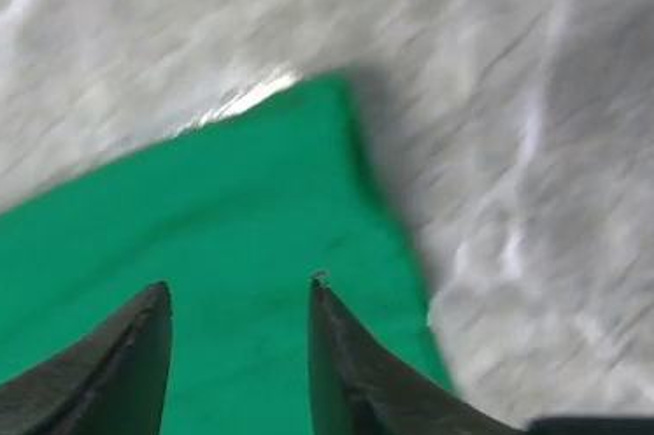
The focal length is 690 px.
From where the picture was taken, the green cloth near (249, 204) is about 9.5 in away.
